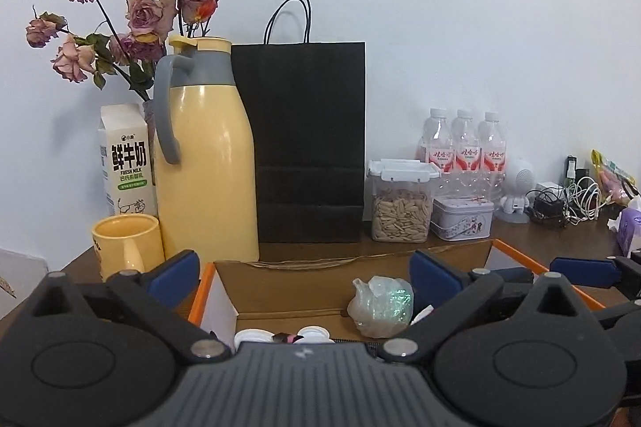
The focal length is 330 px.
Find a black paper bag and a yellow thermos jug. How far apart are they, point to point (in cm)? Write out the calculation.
Black paper bag: at (301, 94), depth ≈ 51.0 cm
Yellow thermos jug: at (205, 168), depth ≈ 38.0 cm
Offset across the image ≈ 16.2 cm
Depth offset = 51.0 - 38.0 = 13.0 cm
Total distance = √(offset across the image² + depth offset²) = √(16.2² + 13.0²) = 20.8 cm
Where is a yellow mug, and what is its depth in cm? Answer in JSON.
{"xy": [127, 241], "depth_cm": 33.7}
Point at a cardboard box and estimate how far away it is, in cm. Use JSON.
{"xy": [291, 295], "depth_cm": 32.4}
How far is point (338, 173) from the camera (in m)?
0.524
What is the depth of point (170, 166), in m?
0.374
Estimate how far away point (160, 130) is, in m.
0.336
